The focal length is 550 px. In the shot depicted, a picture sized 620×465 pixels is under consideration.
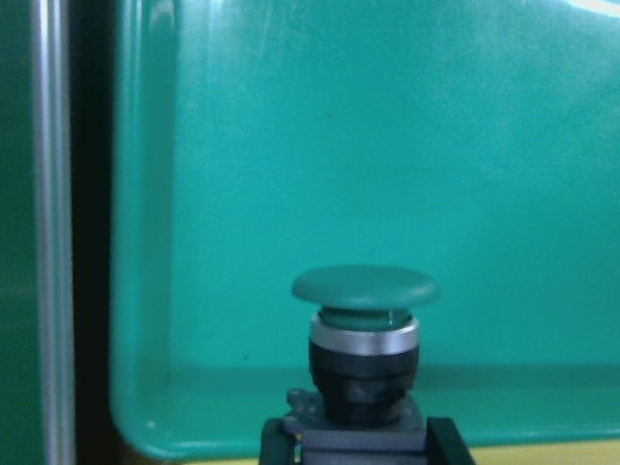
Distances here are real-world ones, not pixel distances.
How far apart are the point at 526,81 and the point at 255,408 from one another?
0.20 m

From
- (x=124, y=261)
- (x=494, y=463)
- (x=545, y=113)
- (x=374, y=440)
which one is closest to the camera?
(x=374, y=440)

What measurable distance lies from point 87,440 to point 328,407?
0.15 meters

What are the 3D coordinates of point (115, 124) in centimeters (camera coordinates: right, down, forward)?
(-7.6, -4.2, 21.9)

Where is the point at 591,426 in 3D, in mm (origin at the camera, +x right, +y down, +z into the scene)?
(133, 91, 256)

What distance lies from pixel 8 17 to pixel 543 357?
26.3cm

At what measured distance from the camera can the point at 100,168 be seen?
0.24 meters

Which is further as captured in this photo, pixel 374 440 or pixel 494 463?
pixel 494 463

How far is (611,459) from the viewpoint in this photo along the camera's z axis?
0.25 m

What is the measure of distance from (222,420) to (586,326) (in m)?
0.18

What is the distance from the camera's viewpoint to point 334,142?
0.832 feet

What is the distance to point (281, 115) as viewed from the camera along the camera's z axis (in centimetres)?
25.0

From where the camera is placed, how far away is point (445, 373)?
0.871 feet

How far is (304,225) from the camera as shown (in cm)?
25.4

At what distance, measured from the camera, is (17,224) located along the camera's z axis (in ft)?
0.57

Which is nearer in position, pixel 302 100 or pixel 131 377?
pixel 131 377

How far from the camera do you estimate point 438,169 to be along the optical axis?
0.855 feet

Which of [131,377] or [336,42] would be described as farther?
[336,42]

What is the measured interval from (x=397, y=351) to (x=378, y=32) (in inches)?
6.51

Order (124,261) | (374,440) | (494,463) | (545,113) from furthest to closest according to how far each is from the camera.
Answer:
(545,113) > (494,463) > (124,261) > (374,440)

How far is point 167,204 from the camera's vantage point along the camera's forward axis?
24.2 centimetres

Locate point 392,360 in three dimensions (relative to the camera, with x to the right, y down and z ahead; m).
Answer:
(0.021, 0.033, 0.140)
